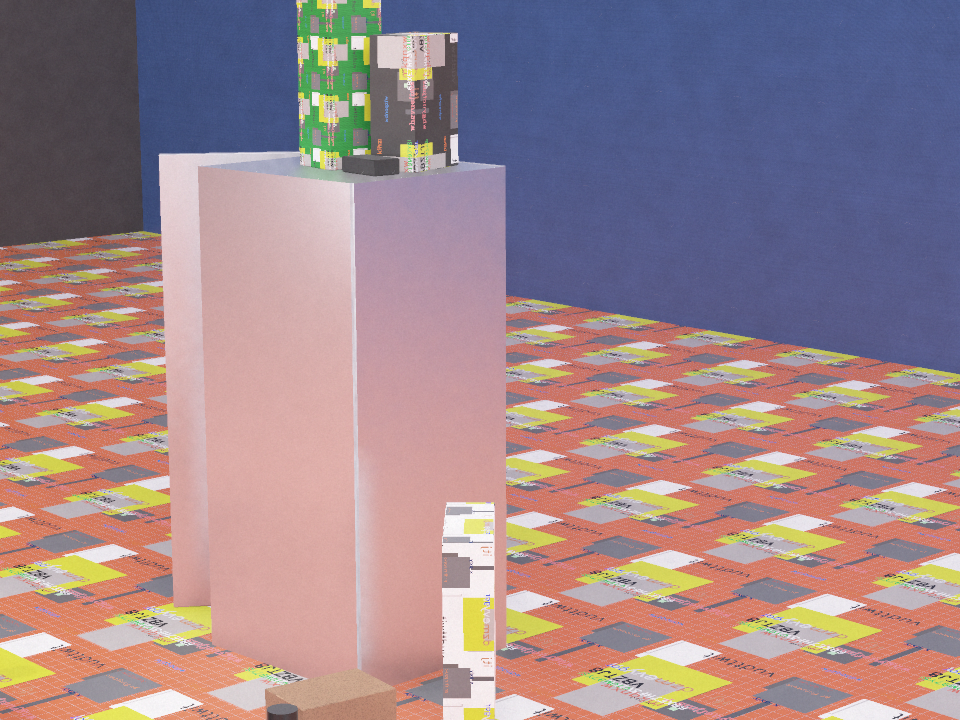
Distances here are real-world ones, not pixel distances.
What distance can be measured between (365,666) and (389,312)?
408 mm

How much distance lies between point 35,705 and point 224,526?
31.5cm

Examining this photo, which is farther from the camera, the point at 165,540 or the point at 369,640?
the point at 165,540

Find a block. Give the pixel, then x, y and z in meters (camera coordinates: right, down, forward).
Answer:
[371,165], at (-0.122, -0.219, 2.420)

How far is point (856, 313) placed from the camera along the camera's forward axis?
14.509ft

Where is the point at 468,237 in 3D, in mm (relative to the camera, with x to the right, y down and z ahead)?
(-13, -142, 2490)

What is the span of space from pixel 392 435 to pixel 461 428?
0.366ft

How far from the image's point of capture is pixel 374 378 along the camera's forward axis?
94.95 inches

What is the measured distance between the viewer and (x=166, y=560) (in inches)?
118.33

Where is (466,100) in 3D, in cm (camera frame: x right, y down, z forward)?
(-3.3, -63.1, 522.8)

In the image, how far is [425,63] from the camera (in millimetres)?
2450

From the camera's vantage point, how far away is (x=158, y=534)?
3137 mm

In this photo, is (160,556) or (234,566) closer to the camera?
(234,566)

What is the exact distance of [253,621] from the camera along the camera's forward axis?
8.474 feet

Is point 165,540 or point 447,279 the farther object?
point 165,540

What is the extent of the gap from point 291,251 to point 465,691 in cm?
53.7

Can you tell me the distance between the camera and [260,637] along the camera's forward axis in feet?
8.457

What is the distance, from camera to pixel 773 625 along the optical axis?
8.896ft
